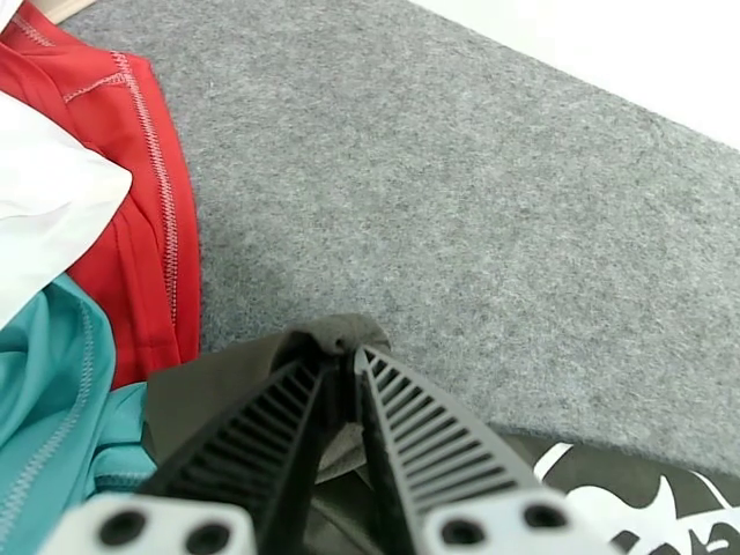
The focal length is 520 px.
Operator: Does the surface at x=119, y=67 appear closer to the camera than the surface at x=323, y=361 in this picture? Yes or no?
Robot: No.
